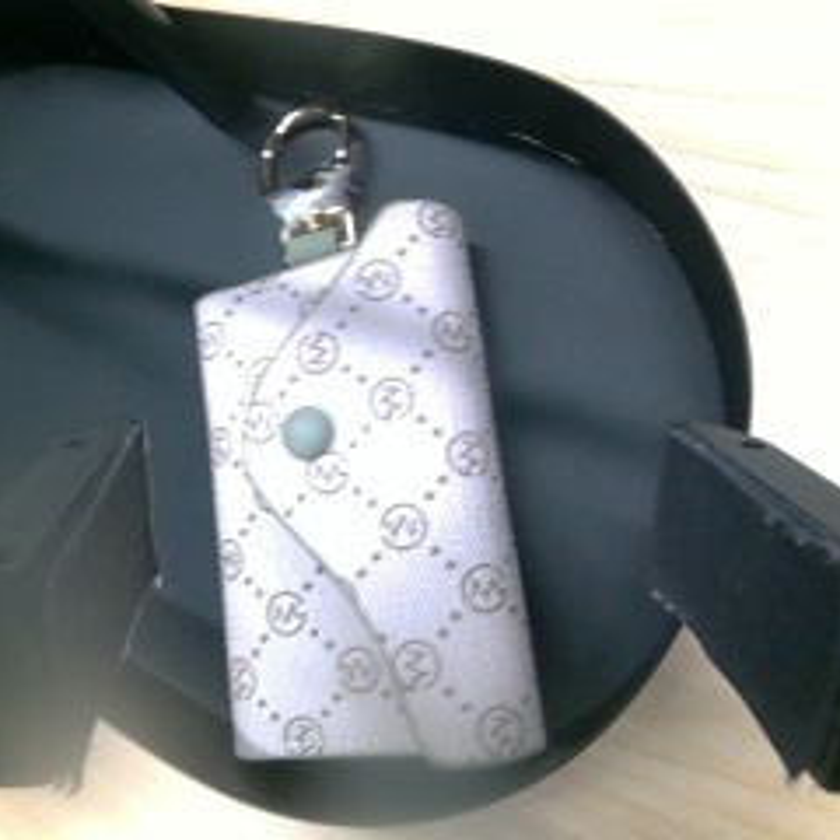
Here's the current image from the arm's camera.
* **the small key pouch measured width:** 5.9 centimetres.
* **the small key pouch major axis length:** 9.8 centimetres.
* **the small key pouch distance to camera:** 14.2 centimetres.
